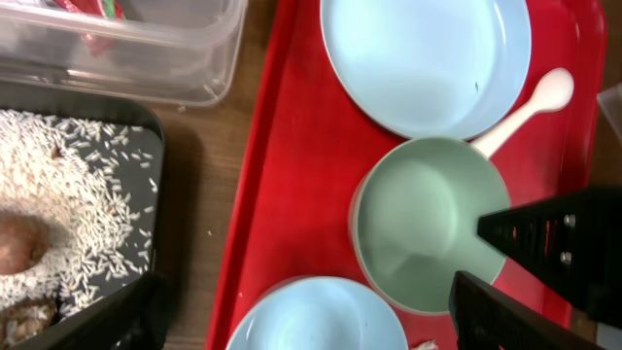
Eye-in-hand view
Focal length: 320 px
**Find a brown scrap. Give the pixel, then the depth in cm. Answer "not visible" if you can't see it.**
x=19, y=242, 17.1 centimeters

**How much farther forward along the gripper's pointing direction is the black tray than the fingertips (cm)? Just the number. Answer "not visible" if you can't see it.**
10.7

